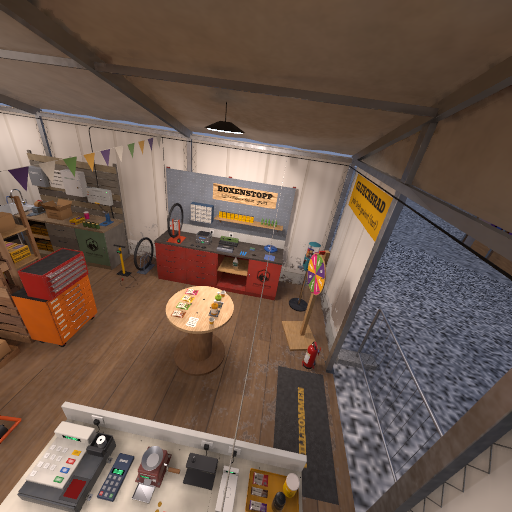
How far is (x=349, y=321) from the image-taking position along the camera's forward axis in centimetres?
302.2

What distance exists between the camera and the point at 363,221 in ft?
10.265

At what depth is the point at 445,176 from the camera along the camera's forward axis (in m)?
1.739

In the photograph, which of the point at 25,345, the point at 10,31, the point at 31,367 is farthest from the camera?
the point at 25,345

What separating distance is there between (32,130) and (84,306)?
145.06 inches

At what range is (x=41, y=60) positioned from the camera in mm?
2010

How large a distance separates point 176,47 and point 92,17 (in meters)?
0.518

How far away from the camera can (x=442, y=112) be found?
1751mm

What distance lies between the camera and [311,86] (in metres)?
1.965

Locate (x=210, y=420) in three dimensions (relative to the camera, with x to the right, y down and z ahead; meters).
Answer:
(-0.520, 1.880, 2.730)

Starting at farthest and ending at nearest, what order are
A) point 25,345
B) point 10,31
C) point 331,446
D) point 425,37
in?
point 25,345 > point 331,446 > point 10,31 > point 425,37

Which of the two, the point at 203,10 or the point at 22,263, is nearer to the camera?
the point at 203,10

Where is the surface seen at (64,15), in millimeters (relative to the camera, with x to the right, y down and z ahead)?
(-1254, -1575, 1564)

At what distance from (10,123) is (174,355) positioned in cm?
532.2

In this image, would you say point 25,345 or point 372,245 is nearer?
point 372,245

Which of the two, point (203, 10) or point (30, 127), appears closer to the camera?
point (203, 10)

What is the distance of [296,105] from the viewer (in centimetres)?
238.1

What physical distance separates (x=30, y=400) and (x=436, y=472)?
149.46 inches

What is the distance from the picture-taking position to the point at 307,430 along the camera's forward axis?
9.064 ft

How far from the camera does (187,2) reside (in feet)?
4.191

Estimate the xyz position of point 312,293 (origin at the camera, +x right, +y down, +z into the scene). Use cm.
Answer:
(82.1, 54.5, 346.9)

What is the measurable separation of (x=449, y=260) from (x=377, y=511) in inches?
320.97

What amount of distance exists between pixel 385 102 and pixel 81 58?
7.782ft
